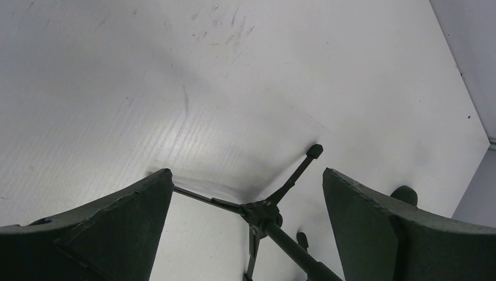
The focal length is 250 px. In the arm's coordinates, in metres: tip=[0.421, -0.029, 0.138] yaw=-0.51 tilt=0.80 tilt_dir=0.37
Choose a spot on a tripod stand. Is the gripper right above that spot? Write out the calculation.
Tripod stand: at (259, 213)
Where the gripper would land: (184, 134)
Error right in the image ≈ 0.067 m
Error up in the image ≈ -0.092 m
Image right, in the arm's axes = (cos(yaw), sin(yaw)) = (cos(-0.51), sin(-0.51)) = (0.873, -0.488)
Image up, in the arm's axes = (-sin(yaw), cos(yaw)) = (0.488, 0.873)
Move = error right * image right + error up * image up = 0.067 * (0.873, -0.488) + (-0.092) * (0.488, 0.873) = (0.014, -0.113) m
Target = tip + move = (0.421, -0.029) + (0.014, -0.113) = (0.435, -0.142) m
Distance to move = sqrt(0.014^2 + (-0.113)^2) = 0.114 m
Lined up (within 0.02 m)? 0.114 >= 0.02, so no
